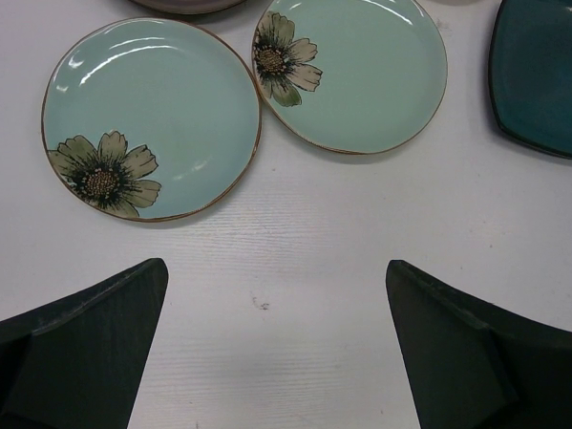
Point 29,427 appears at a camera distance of 2.8 in.
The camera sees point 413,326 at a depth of 4.6 in.
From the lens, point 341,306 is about 13.5 in away.
